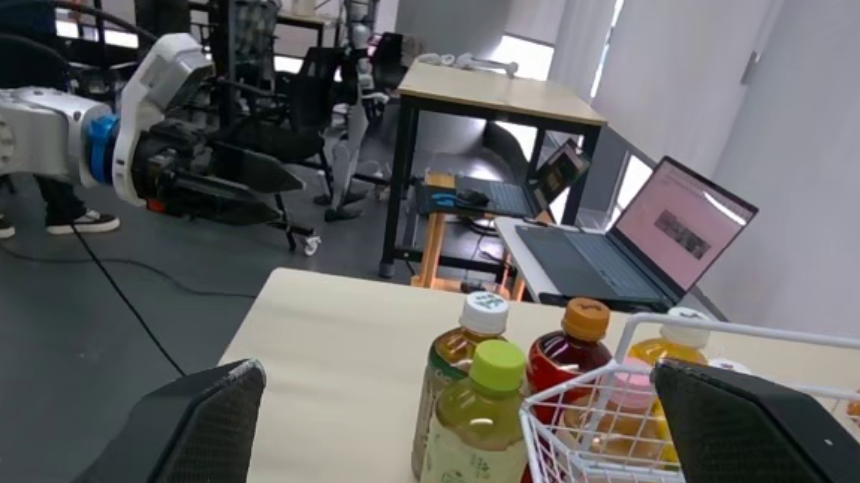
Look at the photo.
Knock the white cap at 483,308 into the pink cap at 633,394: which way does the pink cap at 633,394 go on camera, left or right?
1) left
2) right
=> 2)
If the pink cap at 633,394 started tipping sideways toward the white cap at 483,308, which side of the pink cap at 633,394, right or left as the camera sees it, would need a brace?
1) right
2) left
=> 2)
